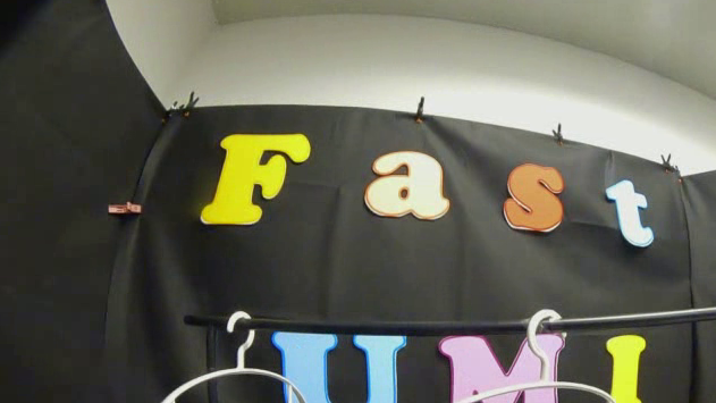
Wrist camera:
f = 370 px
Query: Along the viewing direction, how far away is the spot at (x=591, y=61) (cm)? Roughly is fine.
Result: 184 cm
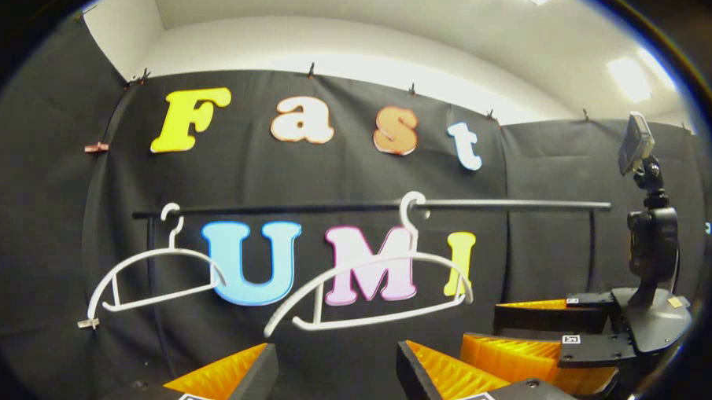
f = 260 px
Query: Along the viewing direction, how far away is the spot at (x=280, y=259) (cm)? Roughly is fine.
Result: 71 cm
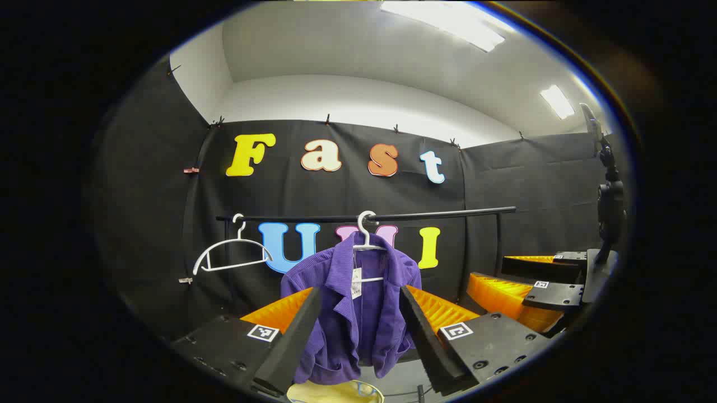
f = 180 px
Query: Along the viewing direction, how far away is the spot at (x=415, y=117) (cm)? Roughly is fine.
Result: 169 cm
